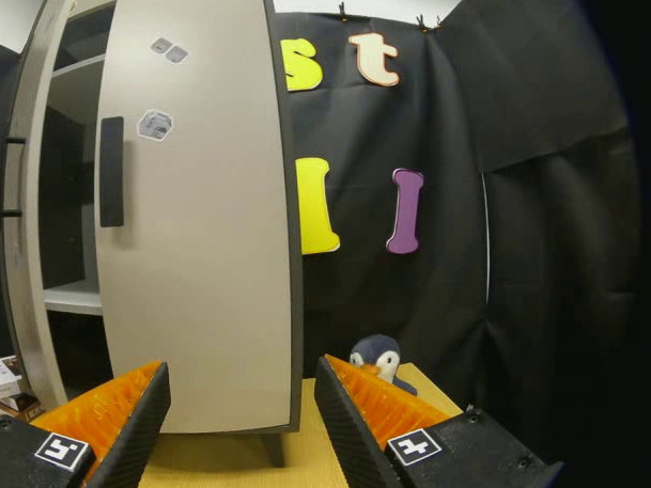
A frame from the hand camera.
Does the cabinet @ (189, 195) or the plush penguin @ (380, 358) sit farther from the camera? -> The plush penguin
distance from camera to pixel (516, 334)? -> 111.4 centimetres
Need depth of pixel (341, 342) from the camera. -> 110.7 centimetres
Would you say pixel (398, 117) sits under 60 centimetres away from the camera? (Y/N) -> N
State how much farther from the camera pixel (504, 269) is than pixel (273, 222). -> 77.4 centimetres
